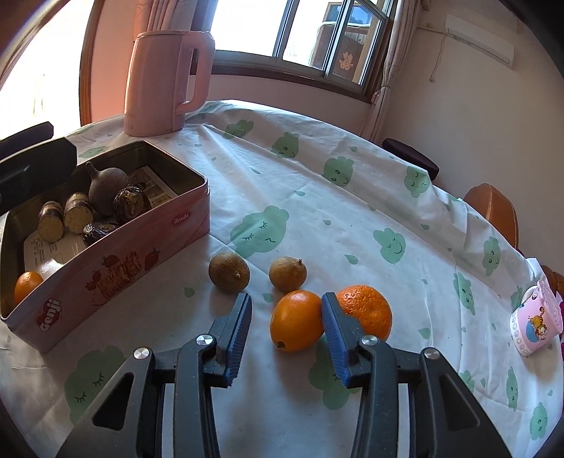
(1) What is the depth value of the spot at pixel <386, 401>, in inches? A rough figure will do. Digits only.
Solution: 2
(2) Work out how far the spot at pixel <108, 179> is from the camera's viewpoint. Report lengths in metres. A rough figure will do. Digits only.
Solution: 0.14
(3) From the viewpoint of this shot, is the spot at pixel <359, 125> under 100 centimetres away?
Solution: No
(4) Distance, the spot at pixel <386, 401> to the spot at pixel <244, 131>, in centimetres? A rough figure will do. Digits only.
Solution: 38
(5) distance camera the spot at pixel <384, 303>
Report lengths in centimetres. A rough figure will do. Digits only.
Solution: 12
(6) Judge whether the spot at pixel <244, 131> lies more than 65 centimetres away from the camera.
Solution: No
